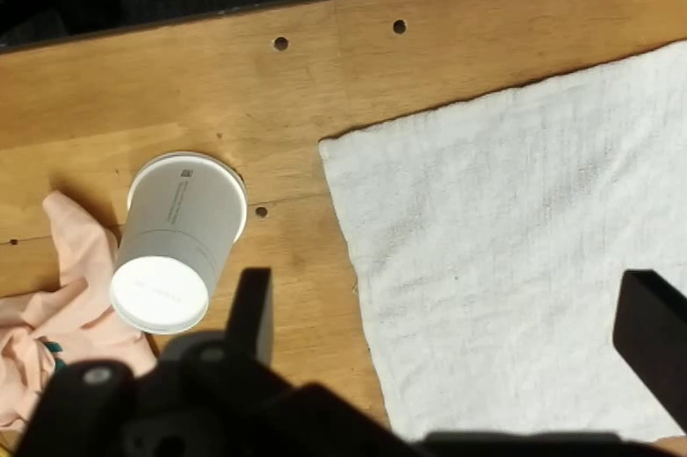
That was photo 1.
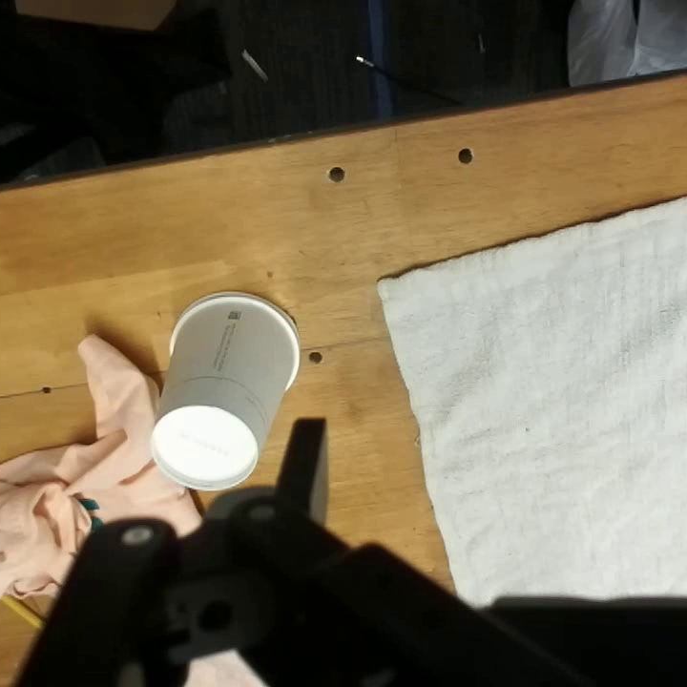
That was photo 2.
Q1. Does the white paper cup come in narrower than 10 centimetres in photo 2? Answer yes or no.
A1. yes

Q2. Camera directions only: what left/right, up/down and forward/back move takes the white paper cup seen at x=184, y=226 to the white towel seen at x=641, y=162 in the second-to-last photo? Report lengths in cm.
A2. 32.6 centimetres right, 4.5 centimetres up, 7.2 centimetres forward

